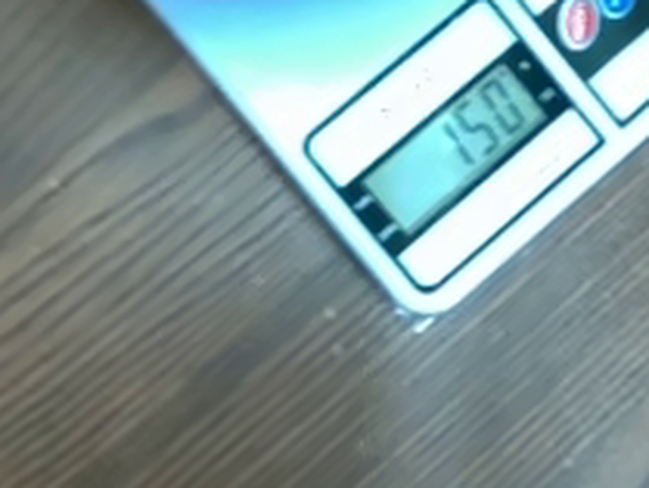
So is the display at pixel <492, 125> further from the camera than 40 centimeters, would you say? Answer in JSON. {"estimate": false}
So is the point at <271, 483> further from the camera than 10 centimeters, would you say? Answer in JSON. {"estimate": true}
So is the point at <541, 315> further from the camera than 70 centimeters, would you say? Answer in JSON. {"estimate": false}
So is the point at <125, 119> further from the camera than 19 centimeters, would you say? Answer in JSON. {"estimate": true}
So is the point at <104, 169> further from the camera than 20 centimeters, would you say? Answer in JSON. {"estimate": true}
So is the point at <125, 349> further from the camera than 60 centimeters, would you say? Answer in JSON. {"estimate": false}
